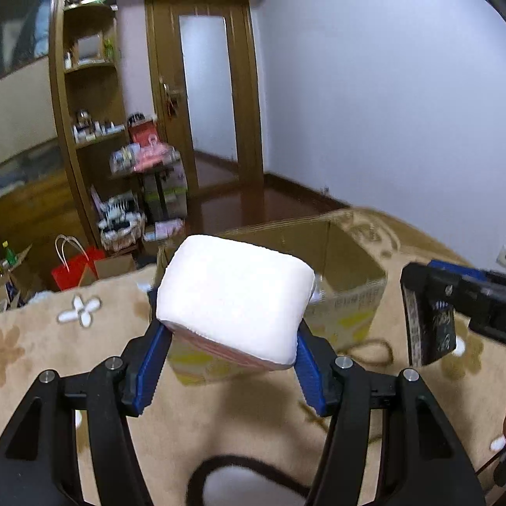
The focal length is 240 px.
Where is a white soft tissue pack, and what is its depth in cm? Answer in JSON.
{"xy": [236, 299], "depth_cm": 9.8}
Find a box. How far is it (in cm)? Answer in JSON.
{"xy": [353, 280], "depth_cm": 28.1}
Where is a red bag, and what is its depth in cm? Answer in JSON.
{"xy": [68, 274], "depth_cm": 73.4}
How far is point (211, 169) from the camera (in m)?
2.030
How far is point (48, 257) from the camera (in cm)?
115.1
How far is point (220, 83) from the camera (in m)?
1.634
